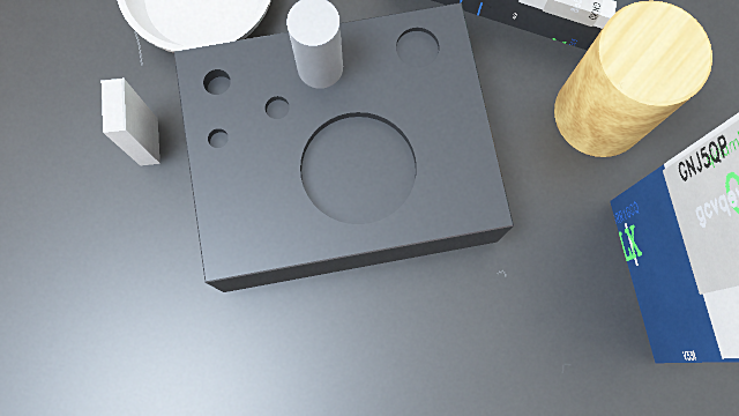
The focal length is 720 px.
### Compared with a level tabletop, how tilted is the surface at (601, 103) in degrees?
90

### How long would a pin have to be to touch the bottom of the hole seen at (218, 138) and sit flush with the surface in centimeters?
0.5

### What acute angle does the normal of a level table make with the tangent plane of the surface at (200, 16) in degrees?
90

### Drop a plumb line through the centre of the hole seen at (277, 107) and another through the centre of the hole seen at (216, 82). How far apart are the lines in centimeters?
2.8

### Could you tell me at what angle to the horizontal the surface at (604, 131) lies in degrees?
90

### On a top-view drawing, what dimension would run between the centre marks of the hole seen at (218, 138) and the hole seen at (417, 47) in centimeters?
9.3

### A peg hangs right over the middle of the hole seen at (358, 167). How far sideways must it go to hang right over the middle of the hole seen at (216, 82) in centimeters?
7.1

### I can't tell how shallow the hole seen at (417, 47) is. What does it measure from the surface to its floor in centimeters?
0.3

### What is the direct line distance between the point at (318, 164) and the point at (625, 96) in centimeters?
12.5

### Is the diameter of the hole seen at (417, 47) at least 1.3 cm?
Yes.

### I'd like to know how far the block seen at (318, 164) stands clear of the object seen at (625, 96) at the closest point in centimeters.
4.0

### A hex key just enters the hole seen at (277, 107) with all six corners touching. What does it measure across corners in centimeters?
1.0

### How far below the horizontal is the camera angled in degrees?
77

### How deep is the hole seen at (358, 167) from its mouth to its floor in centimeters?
0.6

